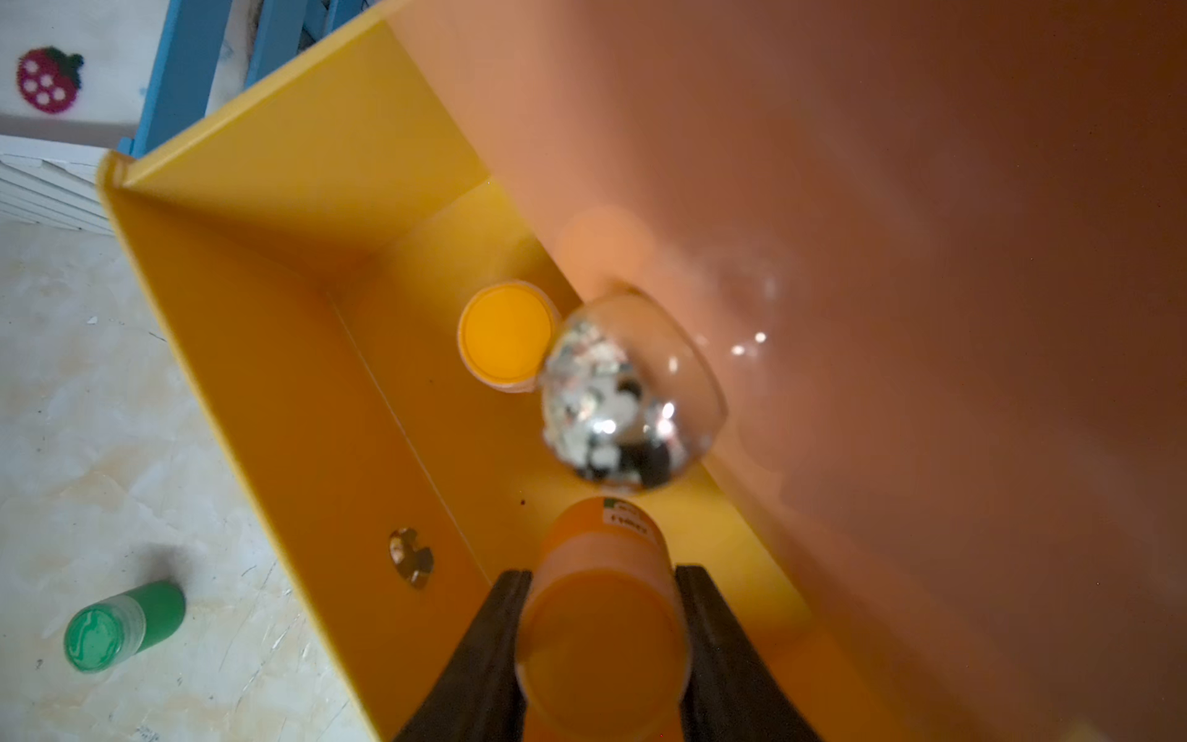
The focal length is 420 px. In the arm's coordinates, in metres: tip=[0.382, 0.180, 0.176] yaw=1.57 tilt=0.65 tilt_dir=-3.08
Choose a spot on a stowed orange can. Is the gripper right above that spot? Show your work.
Stowed orange can: at (603, 666)
Spot straight below the gripper: (600, 601)
Offset right in the picture ≈ 0.002 m
Offset up in the picture ≈ -0.002 m
Picture right, in the arm's axes = (cos(yaw), sin(yaw)) = (cos(1.57), sin(1.57)) = (0.001, 1.000)
Picture up, in the arm's axes = (-sin(yaw), cos(yaw)) = (-1.000, 0.001)
Move = offset right × picture right + offset up × picture up = 0.002 × (0.001, 1.000) + (-0.002) × (-1.000, 0.001) = (0.002, 0.002) m
New position = tip + move = (0.382, 0.180) + (0.002, 0.002) = (0.384, 0.182) m
Distance to move = √(0.002² + 0.002²) = 0.003 m
Lined up (within 0.02 m)? 0.003 < 0.02, so yes
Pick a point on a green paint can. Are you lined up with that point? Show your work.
Green paint can: at (130, 622)
Spot straight below the gripper: (600, 601)
Offset right in the picture ≈ -0.265 m
Offset up in the picture ≈ -0.059 m
Picture right, in the arm's axes = (cos(yaw), sin(yaw)) = (cos(1.57), sin(1.57)) = (0.001, 1.000)
Picture up, in the arm's axes = (-sin(yaw), cos(yaw)) = (-1.000, 0.001)
Move = offset right × picture right + offset up × picture up = -0.265 × (0.001, 1.000) + (-0.059) × (-1.000, 0.001) = (0.059, -0.265) m
New position = tip + move = (0.382, 0.180) + (0.059, -0.265) = (0.441, -0.085) m
Distance to move = √(0.059² + (-0.265)²) = 0.271 m
Lined up (within 0.02 m)? 0.271 ≥ 0.02, so no
